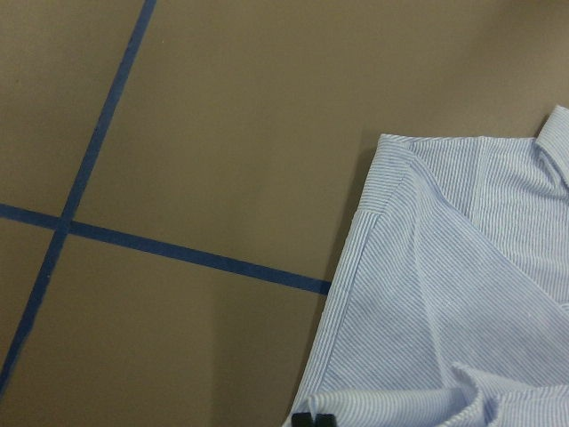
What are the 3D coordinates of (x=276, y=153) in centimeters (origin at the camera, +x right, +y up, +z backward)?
(-0.7, 5.0, -33.2)

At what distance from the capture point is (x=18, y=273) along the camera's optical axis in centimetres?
29.5

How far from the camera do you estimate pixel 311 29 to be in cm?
36.4

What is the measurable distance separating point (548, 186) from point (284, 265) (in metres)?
0.222

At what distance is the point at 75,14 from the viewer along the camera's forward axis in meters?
0.353

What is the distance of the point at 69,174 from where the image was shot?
0.317m

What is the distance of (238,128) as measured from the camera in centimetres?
33.6

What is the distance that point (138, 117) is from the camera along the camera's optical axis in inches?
13.16

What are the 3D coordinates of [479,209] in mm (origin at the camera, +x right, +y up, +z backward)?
(154, 5, -327)

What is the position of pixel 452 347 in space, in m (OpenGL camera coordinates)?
(0.120, -0.094, -0.296)

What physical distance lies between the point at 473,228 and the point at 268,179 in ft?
0.539

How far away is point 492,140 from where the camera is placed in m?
0.342

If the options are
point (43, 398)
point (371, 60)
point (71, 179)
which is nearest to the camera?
point (43, 398)

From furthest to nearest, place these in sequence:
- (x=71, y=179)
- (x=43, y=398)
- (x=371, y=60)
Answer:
(x=371, y=60) → (x=71, y=179) → (x=43, y=398)

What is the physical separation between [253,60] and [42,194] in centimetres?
19.9

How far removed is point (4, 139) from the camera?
12.65 inches

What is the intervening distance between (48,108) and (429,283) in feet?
1.075

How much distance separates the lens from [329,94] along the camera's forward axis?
348 mm

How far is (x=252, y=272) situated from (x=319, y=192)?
0.267ft

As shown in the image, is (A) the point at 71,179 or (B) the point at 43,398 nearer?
(B) the point at 43,398

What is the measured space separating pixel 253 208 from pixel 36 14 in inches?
9.96

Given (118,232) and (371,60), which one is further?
(371,60)

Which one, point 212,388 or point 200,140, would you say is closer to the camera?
point 212,388
